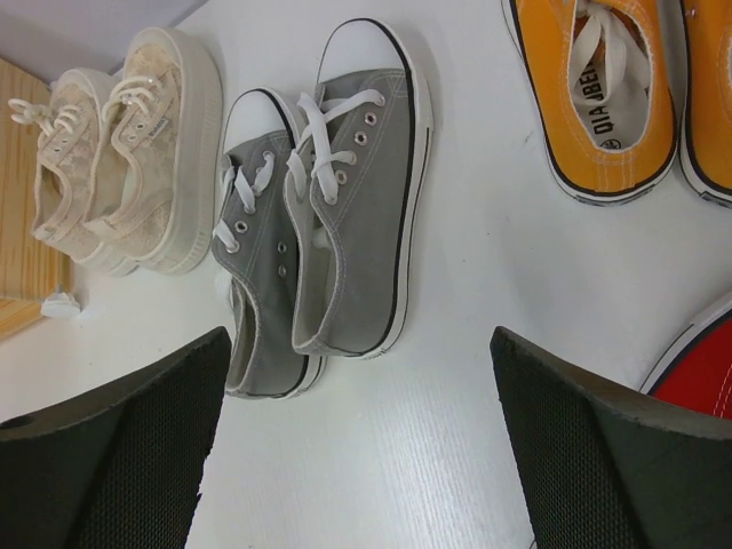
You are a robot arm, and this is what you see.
Left or right: which way does the red shoe @ x=690, y=378 travel to reach the grey shoe @ x=255, y=245 in this shot? left
moving the gripper 20 centimeters forward: do the fingertips end up past the orange shoe @ x=707, y=20? yep
If the orange shoe @ x=707, y=20 stays put, does the grey shoe @ x=255, y=245 need a nudge closer to the camera or farther from the camera to meet it? closer
Quick check: is the orange shoe @ x=707, y=20 left or right of the hand in the frame? right
Image-space vertical direction needed to move the grey shoe @ x=255, y=245 onto the orange shoe @ x=707, y=20: up or down? up
Would the fingertips stop short of being level with the red shoe @ x=690, y=378 if the gripper moved 3 centimeters the way it points? nope
In image coordinates, must the red shoe @ x=690, y=378 move up or down to reach the grey shoe @ x=255, y=245? up
